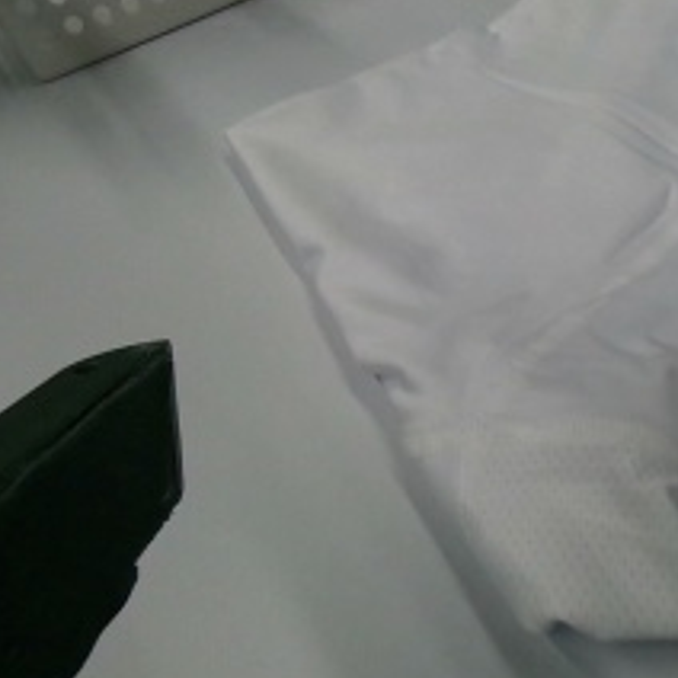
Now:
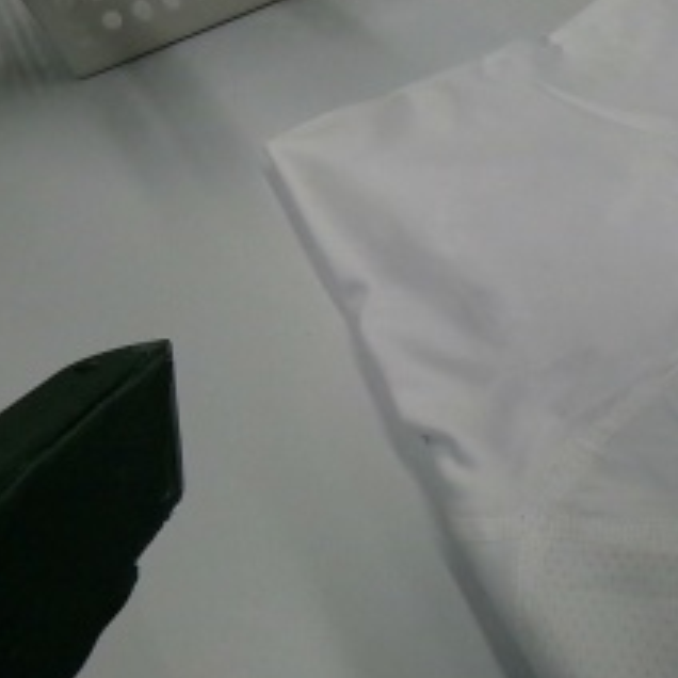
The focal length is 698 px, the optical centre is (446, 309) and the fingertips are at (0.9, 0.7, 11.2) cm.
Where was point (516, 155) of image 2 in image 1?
[458, 131]
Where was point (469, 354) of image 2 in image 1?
[416, 301]
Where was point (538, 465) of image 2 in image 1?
[477, 385]
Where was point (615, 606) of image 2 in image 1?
[544, 493]
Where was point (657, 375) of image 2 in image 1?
[582, 308]
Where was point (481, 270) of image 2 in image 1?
[427, 230]
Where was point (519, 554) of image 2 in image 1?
[461, 461]
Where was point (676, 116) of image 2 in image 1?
[602, 91]
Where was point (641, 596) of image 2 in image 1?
[565, 483]
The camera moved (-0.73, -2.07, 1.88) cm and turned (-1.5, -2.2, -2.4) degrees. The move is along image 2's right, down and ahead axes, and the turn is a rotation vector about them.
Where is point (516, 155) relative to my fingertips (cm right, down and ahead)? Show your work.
In image 1: (458, 131)
Lens distortion: small
Corrected for the turn = (458, 131) rotated by (1.5, 2.2, 2.4) degrees = (493, 112)
Parallax in y = 112 − 155 = -43 px
Pixels from centre = 112 − 309 = -197 px
Depth = (focal length × move down − pixels from centre × move ahead) / parallax = (698 × (-2.07) − (-197) × 1.88) / (-43) = (-1444.86 − (-370.36)) / (-43) = -1074.5 / (-43) = 25.0 cm
Right of the camera = (x − centre x) × depth / focal length = (516 − 446) × 25.0 / 698 = 2.5 cm
Down from the camera = (y − centre y) × depth / focal length = (155 − 309) × 25.0 / 698 = -5.5 cm
Offset = (right, down, depth) − fingertips = (2.5, -5.5, 25.0) − (0.9, 0.7, 11.2) = (1.6, -6.2, 13.8) cm
Is that point where the fingertips would close? no
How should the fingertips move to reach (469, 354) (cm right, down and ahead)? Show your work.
In image 1: (416, 301)
Lens distortion: small
Corrected for the turn = (416, 301) rotated by (1.5, 2.2, 2.4) degrees = (444, 282)
Parallax in y = 282 − 354 = -72 px
Pixels from centre = 282 − 309 = -27 px
Depth = (focal length × move down − pixels from centre × move ahead) / parallax = (698 × (-2.07) − (-27) × 1.88) / (-72) = (-1444.86 − (-50.76)) / (-72) = -1394.1 / (-72) = 19.4 cm
Right of the camera = (x − centre x) × depth / focal length = (469 − 446) × 19.4 / 698 = 0.6 cm
Down from the camera = (y − centre y) × depth / focal length = (354 − 309) × 19.4 / 698 = 1.3 cm
Offset = (right, down, depth) − fingertips = (0.6, 1.3, 19.4) − (0.9, 0.7, 11.2) = (-0.3, 0.6, 8.2) cm
Is that point where the fingertips would close? no
